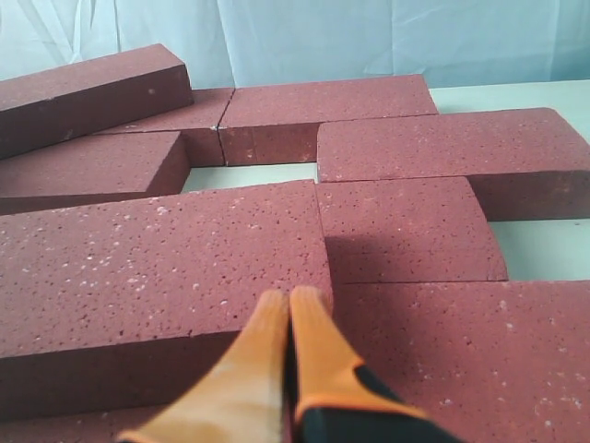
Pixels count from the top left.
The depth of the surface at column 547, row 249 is 14.7 inches.
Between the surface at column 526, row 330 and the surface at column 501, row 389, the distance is 1.7 inches.
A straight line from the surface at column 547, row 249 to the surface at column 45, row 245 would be 14.5 inches long.
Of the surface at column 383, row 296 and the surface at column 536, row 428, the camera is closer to the surface at column 536, row 428.
